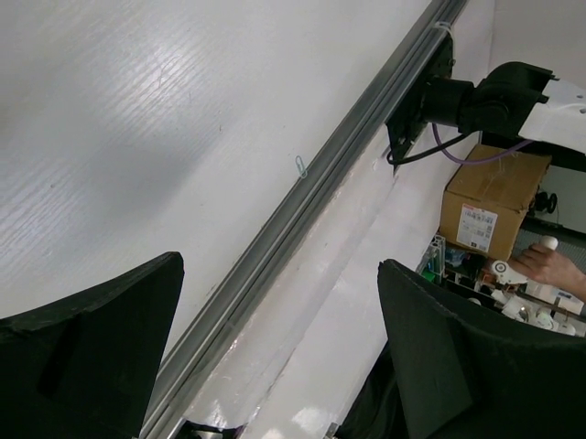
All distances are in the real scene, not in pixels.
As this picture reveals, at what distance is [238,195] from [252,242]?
5.6 cm

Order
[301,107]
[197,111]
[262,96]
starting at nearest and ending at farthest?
1. [197,111]
2. [262,96]
3. [301,107]

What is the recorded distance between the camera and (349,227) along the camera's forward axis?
0.49 metres

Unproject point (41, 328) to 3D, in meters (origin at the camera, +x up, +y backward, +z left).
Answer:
(-0.021, -0.070, 0.050)

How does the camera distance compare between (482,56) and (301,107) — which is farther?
(482,56)

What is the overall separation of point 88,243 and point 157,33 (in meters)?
0.13

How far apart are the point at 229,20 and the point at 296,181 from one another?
6.36 inches

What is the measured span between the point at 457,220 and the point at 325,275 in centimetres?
50.4

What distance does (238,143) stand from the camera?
283 mm

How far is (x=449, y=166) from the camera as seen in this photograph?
788 mm

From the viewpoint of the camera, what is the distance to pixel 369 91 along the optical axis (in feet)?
1.36

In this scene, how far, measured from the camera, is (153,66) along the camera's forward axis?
8.23 inches

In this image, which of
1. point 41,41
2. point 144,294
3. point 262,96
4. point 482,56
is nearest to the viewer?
point 144,294

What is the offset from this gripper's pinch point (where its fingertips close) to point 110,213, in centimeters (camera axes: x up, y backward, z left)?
(2.2, -7.0, 10.6)

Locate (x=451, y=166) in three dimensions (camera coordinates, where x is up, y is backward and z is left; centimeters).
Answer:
(12.5, -80.1, -35.5)

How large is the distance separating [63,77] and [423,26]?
0.45 meters

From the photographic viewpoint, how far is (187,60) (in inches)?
8.85

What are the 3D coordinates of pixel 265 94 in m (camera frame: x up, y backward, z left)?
(0.103, -0.287, 0.022)

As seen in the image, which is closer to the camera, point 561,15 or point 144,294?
point 144,294

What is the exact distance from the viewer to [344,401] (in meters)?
0.79

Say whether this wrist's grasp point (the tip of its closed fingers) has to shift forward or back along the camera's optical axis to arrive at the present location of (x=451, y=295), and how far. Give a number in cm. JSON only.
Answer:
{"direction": "back", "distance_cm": 5.0}

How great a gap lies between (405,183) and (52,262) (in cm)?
52.9

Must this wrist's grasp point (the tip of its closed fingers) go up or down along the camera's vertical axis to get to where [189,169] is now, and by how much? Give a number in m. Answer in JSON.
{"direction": "up", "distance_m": 0.054}

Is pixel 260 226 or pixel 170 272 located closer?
pixel 170 272

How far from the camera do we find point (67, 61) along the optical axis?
0.574 ft

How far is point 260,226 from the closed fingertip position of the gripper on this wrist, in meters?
0.19

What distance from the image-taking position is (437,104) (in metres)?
0.49
